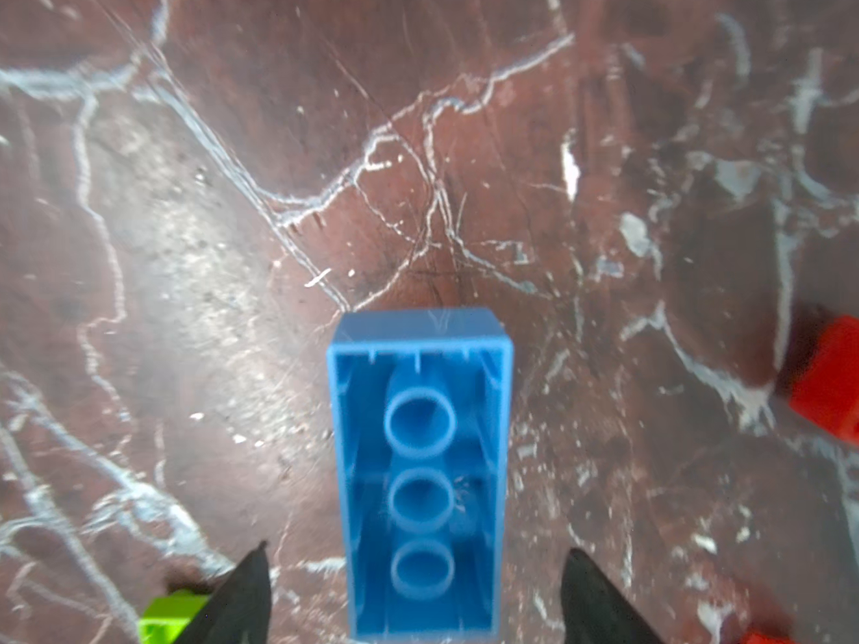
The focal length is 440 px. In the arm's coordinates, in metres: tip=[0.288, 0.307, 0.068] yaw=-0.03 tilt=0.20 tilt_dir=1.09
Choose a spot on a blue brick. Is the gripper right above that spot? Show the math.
Blue brick: pixel (421, 472)
Going straight down, the gripper lands at: (416, 569)
Gap right in the image ≈ 0.000 m
Gap up in the image ≈ 0.025 m
Image right, in the arm's axes = (cos(yaw), sin(yaw)) = (cos(-0.03), sin(-0.03)) = (1.000, -0.030)
Image up, in the arm's axes = (-sin(yaw), cos(yaw)) = (0.030, 1.000)
Move = gap right · image right + gap up · image up = 0.000 · (1.000, -0.030) + 0.025 · (0.030, 1.000) = (0.001, 0.025) m
New position = tip + move = (0.288, 0.307) + (0.001, 0.025) = (0.289, 0.332) m
Length of the move = √(0.001² + 0.025²) = 0.025 m
Lined up (within 0.02 m)? 0.025 ≥ 0.02, so no
